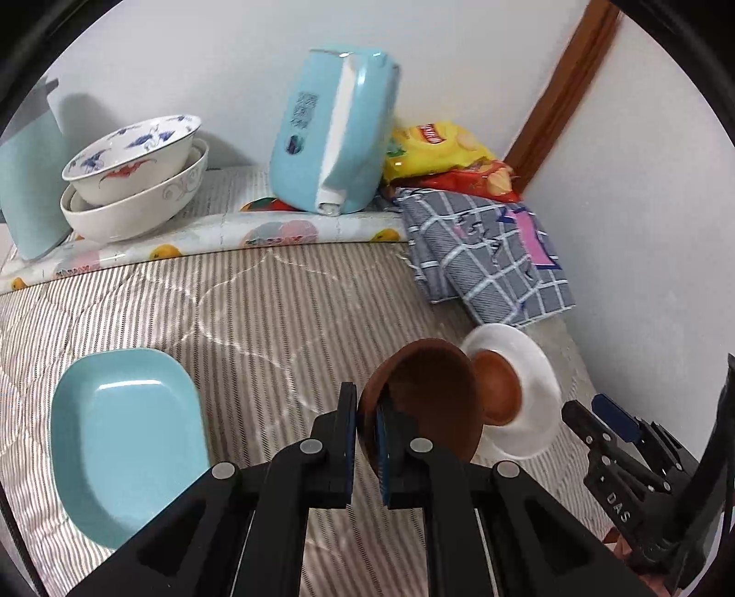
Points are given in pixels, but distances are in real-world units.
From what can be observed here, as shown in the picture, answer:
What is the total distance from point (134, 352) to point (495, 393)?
304mm

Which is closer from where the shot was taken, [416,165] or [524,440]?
[524,440]

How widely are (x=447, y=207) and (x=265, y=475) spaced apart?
1.062 ft

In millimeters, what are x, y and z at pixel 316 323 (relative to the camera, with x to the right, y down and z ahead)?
(-43, 4, 255)

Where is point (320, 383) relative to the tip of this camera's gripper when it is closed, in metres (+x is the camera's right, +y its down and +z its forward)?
(-0.034, 0.018, 0.096)

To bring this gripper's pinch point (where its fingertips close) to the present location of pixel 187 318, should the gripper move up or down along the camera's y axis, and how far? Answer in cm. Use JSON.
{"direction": "up", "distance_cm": 3.6}

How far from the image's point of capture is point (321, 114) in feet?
0.748

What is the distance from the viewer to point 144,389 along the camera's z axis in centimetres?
16.2

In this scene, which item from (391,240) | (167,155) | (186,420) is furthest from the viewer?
(391,240)

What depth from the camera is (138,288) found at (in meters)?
0.215

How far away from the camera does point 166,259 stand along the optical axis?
0.788ft

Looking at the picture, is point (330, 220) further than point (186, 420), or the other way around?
point (330, 220)

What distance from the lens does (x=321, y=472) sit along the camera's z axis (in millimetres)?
70

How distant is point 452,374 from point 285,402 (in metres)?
0.135

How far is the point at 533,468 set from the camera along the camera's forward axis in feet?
0.757

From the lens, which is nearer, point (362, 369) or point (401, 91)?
point (362, 369)

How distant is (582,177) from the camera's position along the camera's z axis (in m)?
0.378

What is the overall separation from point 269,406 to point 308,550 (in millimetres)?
118

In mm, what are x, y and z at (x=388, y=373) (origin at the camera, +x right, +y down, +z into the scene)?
(10, 21, 110)

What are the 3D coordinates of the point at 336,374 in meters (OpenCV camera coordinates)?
(-0.022, 0.047, 0.234)

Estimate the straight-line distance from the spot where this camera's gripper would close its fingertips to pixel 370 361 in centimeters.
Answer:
12.0

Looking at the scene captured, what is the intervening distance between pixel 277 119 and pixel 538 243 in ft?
1.417

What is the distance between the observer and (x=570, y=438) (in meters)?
0.264

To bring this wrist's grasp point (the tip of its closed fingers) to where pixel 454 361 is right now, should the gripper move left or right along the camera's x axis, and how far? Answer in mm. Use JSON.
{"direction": "right", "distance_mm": 45}

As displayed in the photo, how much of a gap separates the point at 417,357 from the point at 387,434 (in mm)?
54

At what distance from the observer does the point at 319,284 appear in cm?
27.9

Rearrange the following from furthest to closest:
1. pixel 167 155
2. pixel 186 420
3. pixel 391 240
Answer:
pixel 391 240 → pixel 167 155 → pixel 186 420
